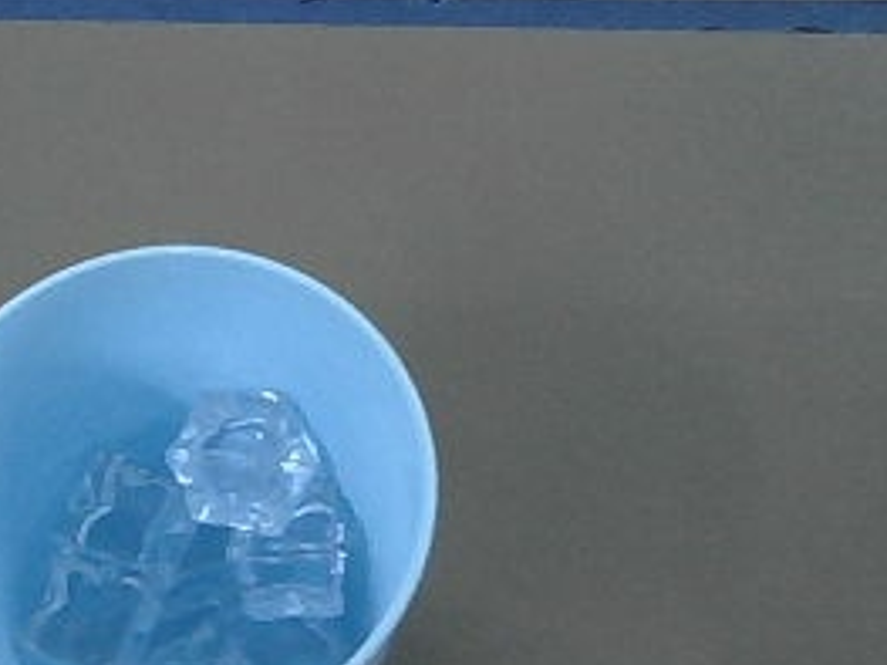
> Is the ice at x=244, y=457 thinner than 1 cm in width? Write 1 for yes and 0 for no.
0
> Could you work out how the cup at x=116, y=339 must move to reach the ice at x=244, y=457, in terms of the camera's left/right, up/down and forward/back? Give it in cm. Positive means left and down and forward.
(-2.0, 2.1, 1.3)
